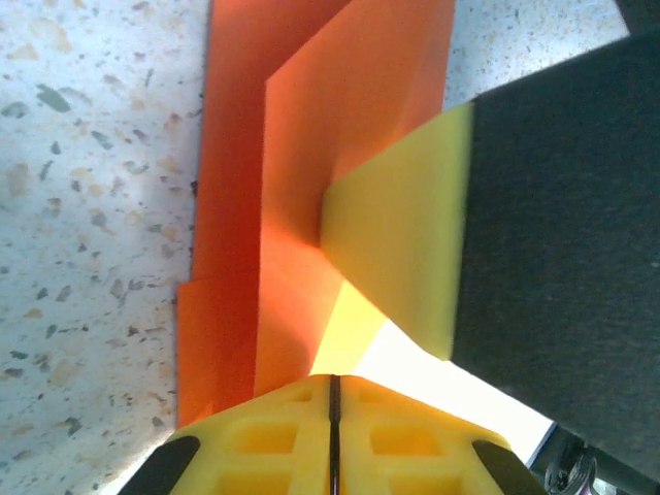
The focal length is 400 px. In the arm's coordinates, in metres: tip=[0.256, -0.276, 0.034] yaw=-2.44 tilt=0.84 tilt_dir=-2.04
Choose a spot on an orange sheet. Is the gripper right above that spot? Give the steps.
Orange sheet: pixel (352, 92)
Going straight down, the gripper lands at: (292, 371)
Gap right in the image ≈ 0.022 m
Gap up in the image ≈ 0.071 m
Image right, in the arm's axes = (cos(yaw), sin(yaw)) = (cos(-2.44), sin(-2.44)) = (-0.764, -0.645)
Image up, in the arm's axes = (-sin(yaw), cos(yaw)) = (0.645, -0.764)
Move = gap right · image right + gap up · image up = 0.022 · (-0.764, -0.645) + 0.071 · (0.645, -0.764) = (0.029, -0.068) m
Target = tip + move = (0.256, -0.276) + (0.029, -0.068) = (0.285, -0.344) m
Distance to move = √(0.029² + (-0.068)²) = 0.074 m
Lined up (within 0.02 m)? 0.074 ≥ 0.02, so no
